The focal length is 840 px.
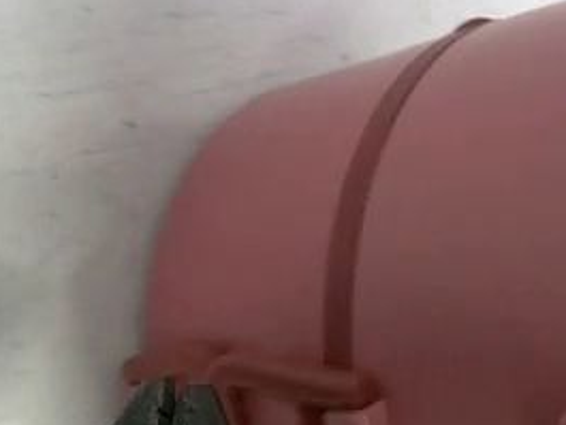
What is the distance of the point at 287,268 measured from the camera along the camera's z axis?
16.6 centimetres

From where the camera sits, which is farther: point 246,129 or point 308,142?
point 246,129

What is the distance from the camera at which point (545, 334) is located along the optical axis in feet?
0.399

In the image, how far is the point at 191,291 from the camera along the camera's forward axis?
189mm

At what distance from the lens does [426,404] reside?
135 millimetres

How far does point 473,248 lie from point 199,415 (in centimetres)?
4.9

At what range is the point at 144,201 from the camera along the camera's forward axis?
0.210m

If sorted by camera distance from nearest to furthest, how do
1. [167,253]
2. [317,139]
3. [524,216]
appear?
[524,216], [317,139], [167,253]

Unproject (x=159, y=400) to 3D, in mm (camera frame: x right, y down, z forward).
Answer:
(-19, 29, 128)

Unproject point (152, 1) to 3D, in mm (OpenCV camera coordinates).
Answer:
(-33, -53, 218)

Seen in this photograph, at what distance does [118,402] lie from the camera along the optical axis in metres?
0.199

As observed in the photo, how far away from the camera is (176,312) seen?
19.2cm

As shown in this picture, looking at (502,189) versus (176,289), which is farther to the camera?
(176,289)

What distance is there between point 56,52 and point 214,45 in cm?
4.8

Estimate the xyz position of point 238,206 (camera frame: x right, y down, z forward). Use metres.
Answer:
(-0.010, -0.001, 0.188)

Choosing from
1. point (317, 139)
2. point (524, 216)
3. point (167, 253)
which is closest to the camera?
point (524, 216)

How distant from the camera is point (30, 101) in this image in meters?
0.191

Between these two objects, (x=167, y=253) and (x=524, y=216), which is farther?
(x=167, y=253)

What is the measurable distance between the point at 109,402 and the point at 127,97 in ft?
0.247

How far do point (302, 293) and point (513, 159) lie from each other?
4.7 cm

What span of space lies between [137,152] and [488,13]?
166mm

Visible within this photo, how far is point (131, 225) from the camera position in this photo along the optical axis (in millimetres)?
207

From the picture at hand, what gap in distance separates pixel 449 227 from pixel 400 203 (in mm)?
13
